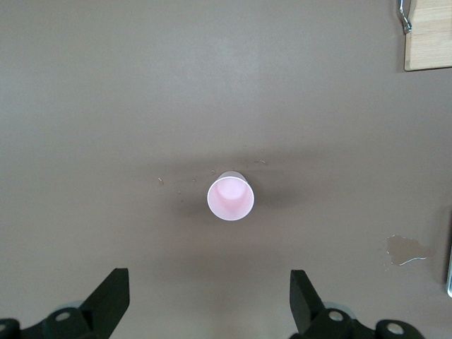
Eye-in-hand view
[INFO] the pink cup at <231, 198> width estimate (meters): 0.08
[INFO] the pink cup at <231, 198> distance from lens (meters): 0.53
